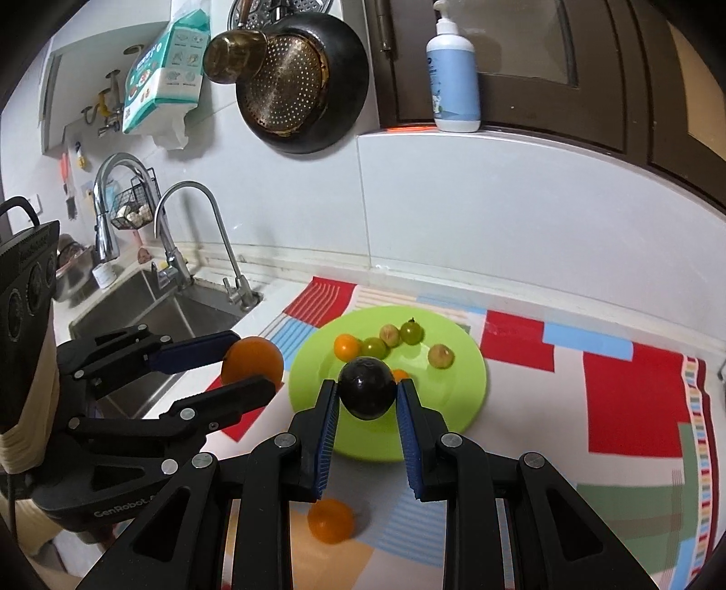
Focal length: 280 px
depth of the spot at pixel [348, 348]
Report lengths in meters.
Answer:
0.317 m
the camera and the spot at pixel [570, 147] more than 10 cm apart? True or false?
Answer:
True
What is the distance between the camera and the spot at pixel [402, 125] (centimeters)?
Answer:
33.2 cm
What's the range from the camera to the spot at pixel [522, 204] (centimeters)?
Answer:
27.5 cm
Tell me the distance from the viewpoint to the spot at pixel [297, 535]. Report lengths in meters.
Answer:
0.178 m
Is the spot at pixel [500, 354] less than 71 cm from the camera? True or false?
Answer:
True
